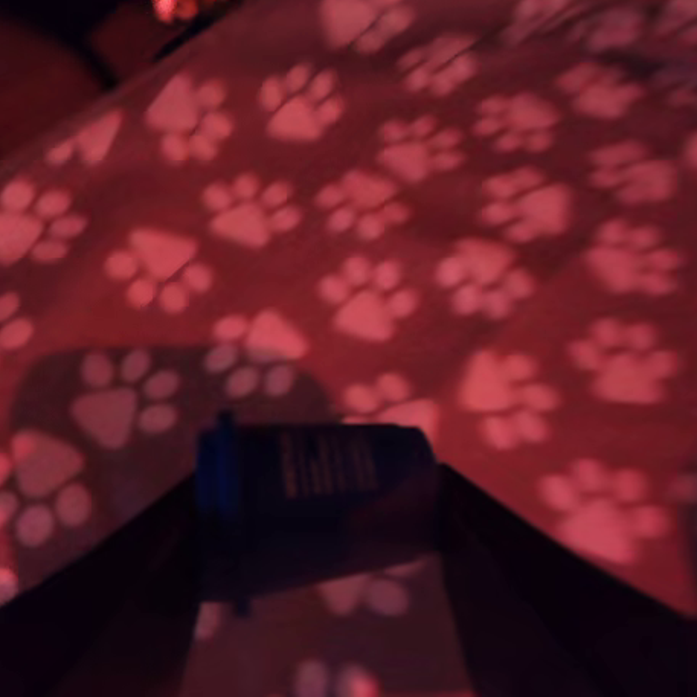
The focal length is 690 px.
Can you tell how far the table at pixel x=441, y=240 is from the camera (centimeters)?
Approximately 25.0 cm.

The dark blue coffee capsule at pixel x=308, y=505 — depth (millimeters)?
Approximately 110 mm.

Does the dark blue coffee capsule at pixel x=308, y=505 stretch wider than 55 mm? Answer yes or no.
No.

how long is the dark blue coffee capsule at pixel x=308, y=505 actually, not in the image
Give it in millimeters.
Approximately 40 mm.

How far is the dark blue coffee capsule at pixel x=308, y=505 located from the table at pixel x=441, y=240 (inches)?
Approximately 6.4 in.

